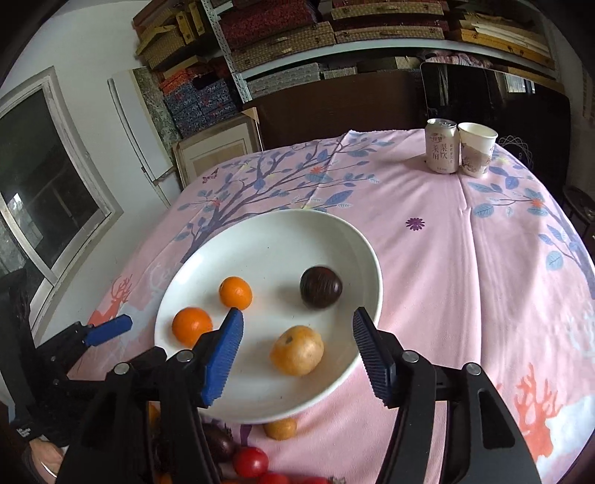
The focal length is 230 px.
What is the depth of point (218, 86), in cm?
104.2
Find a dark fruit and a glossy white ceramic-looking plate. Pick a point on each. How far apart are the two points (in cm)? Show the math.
Dark fruit: pixel (321, 287), depth ≈ 21.1 cm
Glossy white ceramic-looking plate: pixel (357, 238), depth ≈ 23.0 cm
Gap across the image ≈ 6.1 cm
Depth gap = 23.0 - 21.1 = 1.9 cm
Total distance = √(gap across the image² + depth gap²) = √(6.1² + 1.9²) = 6.4 cm
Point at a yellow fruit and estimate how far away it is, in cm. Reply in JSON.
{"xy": [296, 350], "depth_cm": 16.0}
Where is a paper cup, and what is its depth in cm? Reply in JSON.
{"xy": [477, 153], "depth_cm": 26.2}
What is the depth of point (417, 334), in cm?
17.6
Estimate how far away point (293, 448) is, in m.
0.14
